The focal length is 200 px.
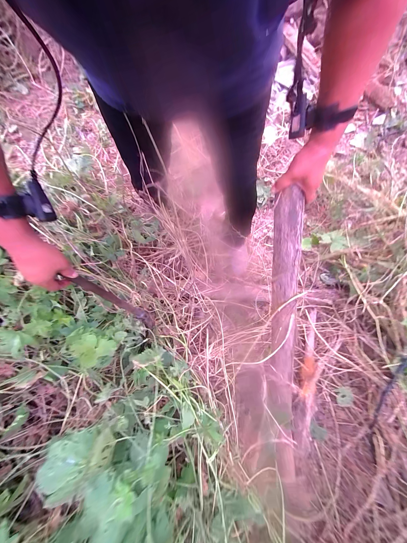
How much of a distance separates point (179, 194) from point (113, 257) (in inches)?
19.75

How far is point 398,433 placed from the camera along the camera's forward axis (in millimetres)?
641

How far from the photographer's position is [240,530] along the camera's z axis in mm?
697

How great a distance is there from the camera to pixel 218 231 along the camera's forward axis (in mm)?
1042

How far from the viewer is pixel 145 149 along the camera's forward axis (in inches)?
20.41

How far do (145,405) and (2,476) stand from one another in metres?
0.44

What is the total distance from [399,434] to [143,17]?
4.317ft

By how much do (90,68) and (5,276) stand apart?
1.937 feet

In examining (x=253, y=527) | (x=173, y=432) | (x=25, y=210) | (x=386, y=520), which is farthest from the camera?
(x=173, y=432)

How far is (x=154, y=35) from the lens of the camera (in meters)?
0.43

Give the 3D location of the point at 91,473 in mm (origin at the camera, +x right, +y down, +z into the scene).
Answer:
(-250, 448, 440)

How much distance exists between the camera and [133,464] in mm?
762

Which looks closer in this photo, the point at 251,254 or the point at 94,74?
the point at 94,74

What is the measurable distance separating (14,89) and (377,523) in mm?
2573

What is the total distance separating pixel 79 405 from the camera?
657 mm

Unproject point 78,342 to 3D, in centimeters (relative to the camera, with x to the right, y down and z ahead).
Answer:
(-38.0, 21.6, 60.1)

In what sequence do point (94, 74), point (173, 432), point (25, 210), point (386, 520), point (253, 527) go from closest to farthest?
point (25, 210), point (94, 74), point (386, 520), point (253, 527), point (173, 432)

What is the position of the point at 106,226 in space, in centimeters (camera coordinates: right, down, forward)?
(-34.2, -16.1, 70.2)

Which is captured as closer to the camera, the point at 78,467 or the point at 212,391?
the point at 78,467

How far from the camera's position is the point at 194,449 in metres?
0.86

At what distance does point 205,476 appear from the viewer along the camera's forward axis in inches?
31.83

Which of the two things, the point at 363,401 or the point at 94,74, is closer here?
the point at 94,74

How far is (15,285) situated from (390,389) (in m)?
1.22
